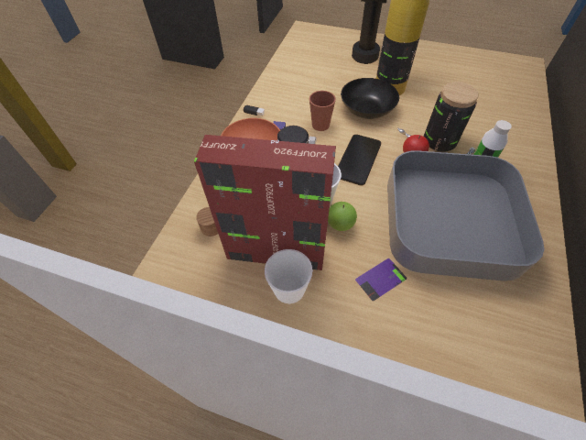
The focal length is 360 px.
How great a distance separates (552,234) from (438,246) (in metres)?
0.244

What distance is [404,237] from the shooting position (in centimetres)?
74.2

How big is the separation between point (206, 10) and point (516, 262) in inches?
91.61

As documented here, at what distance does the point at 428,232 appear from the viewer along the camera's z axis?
74.9 cm

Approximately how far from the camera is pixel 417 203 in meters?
0.793

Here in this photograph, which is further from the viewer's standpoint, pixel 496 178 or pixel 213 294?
pixel 496 178

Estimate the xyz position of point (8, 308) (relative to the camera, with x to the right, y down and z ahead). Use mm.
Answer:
(-1236, 384, 1570)

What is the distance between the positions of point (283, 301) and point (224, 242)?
0.499 feet

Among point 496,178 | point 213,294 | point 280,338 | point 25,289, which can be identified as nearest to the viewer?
point 280,338

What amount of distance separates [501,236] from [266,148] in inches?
21.10

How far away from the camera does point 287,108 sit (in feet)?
3.241

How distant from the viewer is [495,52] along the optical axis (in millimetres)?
1129

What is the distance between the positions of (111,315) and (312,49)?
1.021 m

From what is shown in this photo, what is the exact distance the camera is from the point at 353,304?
2.180 ft

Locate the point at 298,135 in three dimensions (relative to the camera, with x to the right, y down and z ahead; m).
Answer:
(0.010, -0.176, 0.749)

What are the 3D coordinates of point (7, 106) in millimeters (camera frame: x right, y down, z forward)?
(-1342, -532, 1700)

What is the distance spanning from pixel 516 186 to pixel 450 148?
17.5cm

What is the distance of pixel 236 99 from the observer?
2.375 metres

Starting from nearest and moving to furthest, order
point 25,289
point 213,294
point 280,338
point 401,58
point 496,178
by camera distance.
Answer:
point 280,338
point 25,289
point 213,294
point 496,178
point 401,58

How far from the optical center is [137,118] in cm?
227.9

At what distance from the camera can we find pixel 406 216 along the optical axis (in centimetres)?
77.2

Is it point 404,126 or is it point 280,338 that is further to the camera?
point 404,126
